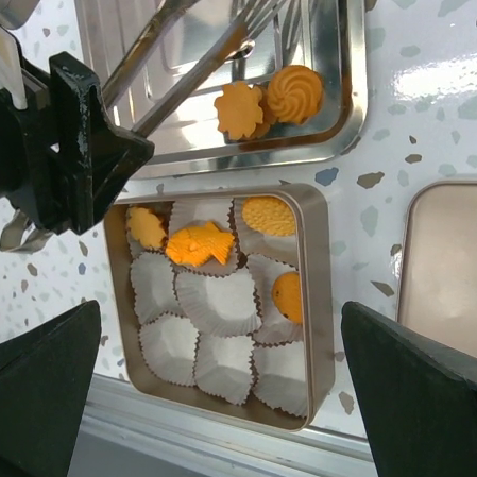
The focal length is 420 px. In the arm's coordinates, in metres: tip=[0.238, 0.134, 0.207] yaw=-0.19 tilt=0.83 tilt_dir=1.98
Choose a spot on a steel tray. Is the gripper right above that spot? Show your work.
Steel tray: pixel (318, 34)
Spot straight below the gripper: (361, 235)
Offset right in the image: about -0.037 m
Offset up in the image: about 0.141 m
Image right, in the arm's axes = (cos(yaw), sin(yaw)) = (cos(-0.19), sin(-0.19)) = (0.982, -0.189)
Image up, in the arm's axes = (-sin(yaw), cos(yaw)) = (0.189, 0.982)
Move = offset right * image right + offset up * image up = -0.037 * (0.982, -0.189) + 0.141 * (0.189, 0.982) = (-0.010, 0.145) m
Goal = tip + move = (0.238, 0.134) + (-0.010, 0.145) = (0.228, 0.279) m
Distance to move = sqrt((-0.010)^2 + 0.145^2) = 0.145 m
Lined up (within 0.02 m)? 0.145 >= 0.02, so no
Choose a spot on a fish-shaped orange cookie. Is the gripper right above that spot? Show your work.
Fish-shaped orange cookie: pixel (192, 244)
Spot straight below the gripper: (361, 235)
Offset right in the image: about -0.134 m
Offset up in the image: about -0.016 m
Image right, in the arm's axes = (cos(yaw), sin(yaw)) = (cos(-0.19), sin(-0.19)) = (0.982, -0.189)
Image up, in the arm's axes = (-sin(yaw), cos(yaw)) = (0.189, 0.982)
Move = offset right * image right + offset up * image up = -0.134 * (0.982, -0.189) + (-0.016) * (0.189, 0.982) = (-0.135, 0.010) m
Goal = tip + move = (0.238, 0.134) + (-0.135, 0.010) = (0.103, 0.144) m
Distance to move = sqrt((-0.135)^2 + 0.010^2) = 0.135 m
Lined up (within 0.02 m)? 0.135 >= 0.02, so no
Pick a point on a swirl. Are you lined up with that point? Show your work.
Swirl: pixel (294, 90)
Spot straight below the gripper: (361, 235)
Offset right in the image: about -0.048 m
Offset up in the image: about 0.103 m
Image right, in the arm's axes = (cos(yaw), sin(yaw)) = (cos(-0.19), sin(-0.19)) = (0.982, -0.189)
Image up, in the arm's axes = (-sin(yaw), cos(yaw)) = (0.189, 0.982)
Move = offset right * image right + offset up * image up = -0.048 * (0.982, -0.189) + 0.103 * (0.189, 0.982) = (-0.028, 0.110) m
Goal = tip + move = (0.238, 0.134) + (-0.028, 0.110) = (0.210, 0.244) m
Distance to move = sqrt((-0.028)^2 + 0.110^2) = 0.114 m
Lined up (within 0.02 m)? 0.114 >= 0.02, so no
